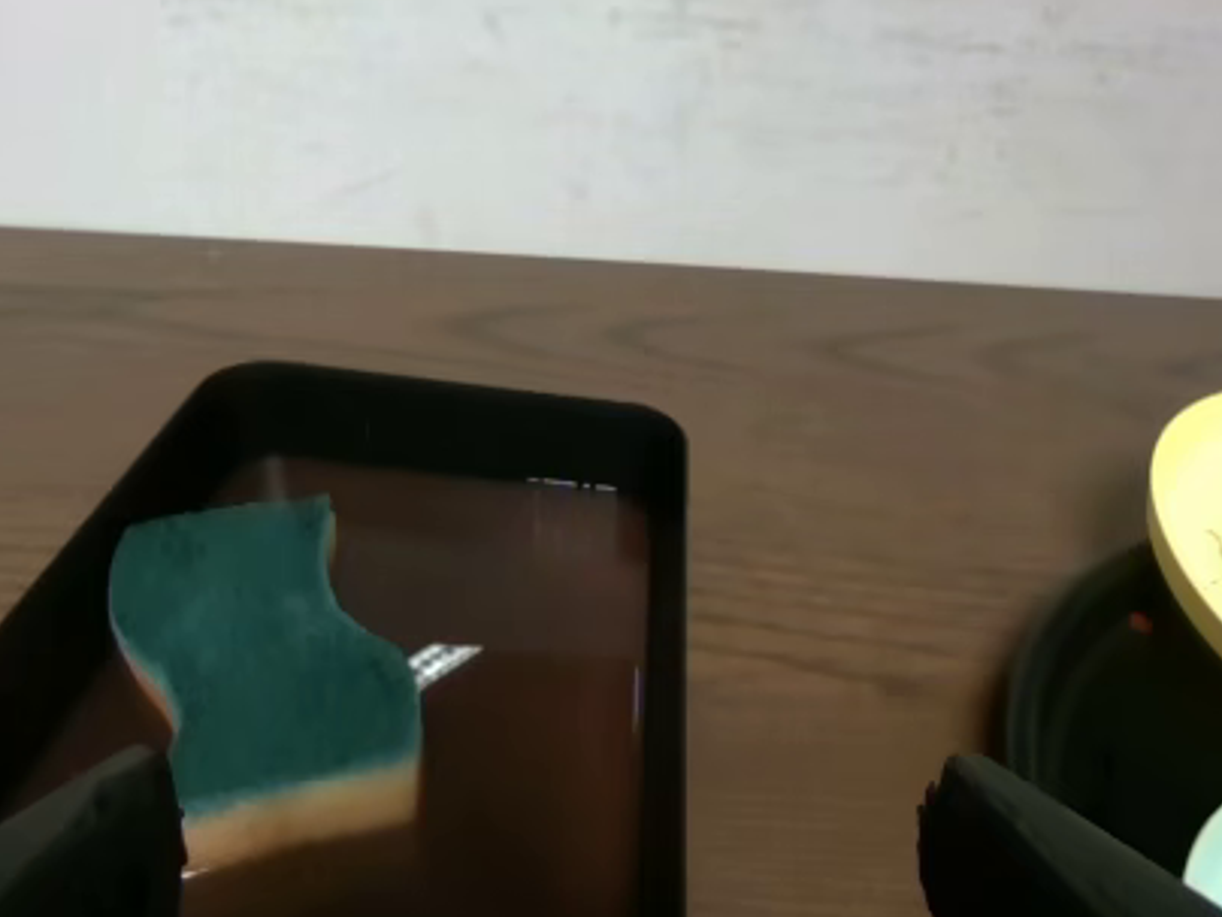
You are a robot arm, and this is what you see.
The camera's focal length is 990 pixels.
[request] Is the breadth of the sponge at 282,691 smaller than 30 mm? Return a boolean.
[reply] false
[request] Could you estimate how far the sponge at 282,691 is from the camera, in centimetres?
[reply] about 26.6 cm
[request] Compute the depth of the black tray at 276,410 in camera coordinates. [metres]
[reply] about 0.393 m
